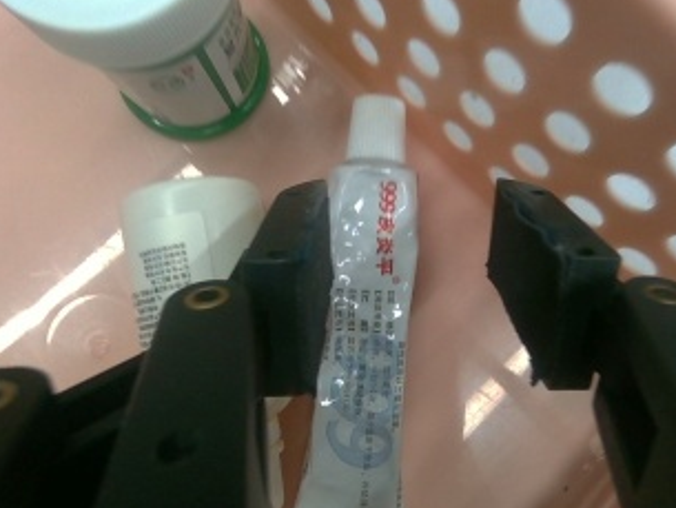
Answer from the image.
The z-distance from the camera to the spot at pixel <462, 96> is 9.6 centimetres.
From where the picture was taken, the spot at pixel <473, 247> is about 12.8 centimetres away.
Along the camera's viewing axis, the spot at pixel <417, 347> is 12.7 centimetres out.
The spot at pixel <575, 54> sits 6.5 centimetres from the camera.
